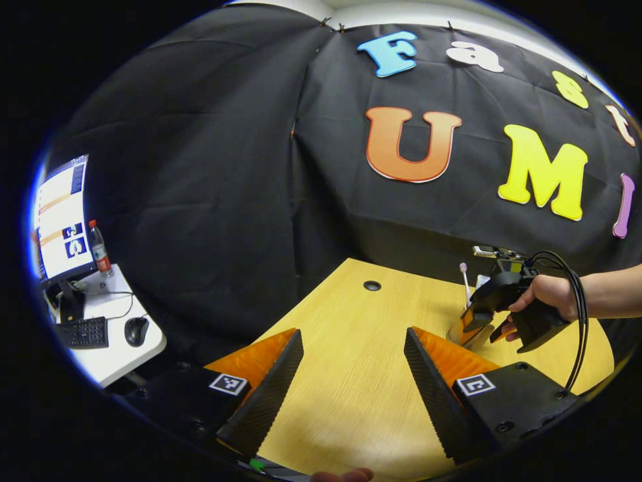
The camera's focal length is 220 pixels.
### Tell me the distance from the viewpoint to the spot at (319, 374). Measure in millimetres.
335 mm

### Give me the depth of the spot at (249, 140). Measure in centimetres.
60.0 cm

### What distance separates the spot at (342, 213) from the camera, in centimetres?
73.1 cm

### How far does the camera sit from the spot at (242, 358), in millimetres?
100 mm

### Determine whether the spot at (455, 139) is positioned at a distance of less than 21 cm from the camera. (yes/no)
no

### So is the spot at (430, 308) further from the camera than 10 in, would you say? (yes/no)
yes

